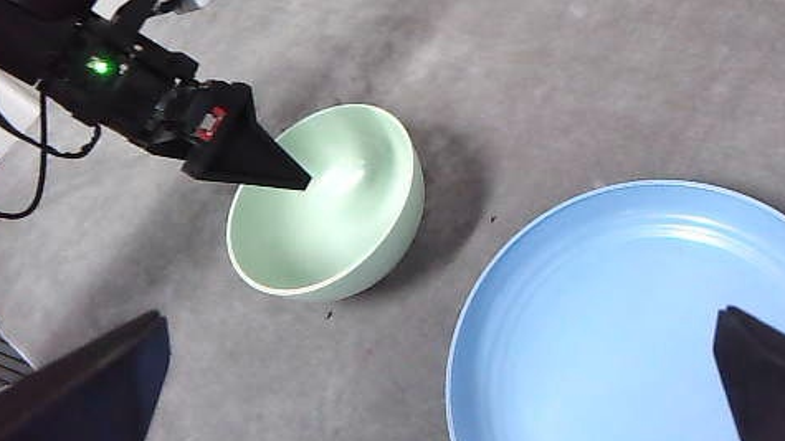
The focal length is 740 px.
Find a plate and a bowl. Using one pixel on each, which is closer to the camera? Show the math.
Plate: pixel (668, 364), depth: about 36.7 cm
Bowl: pixel (329, 200), depth: about 52.1 cm
Compare the depths: 36.7 < 52.1
Closer to the camera: plate
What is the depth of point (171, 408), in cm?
49.3
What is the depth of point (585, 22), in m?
0.524
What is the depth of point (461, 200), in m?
0.483
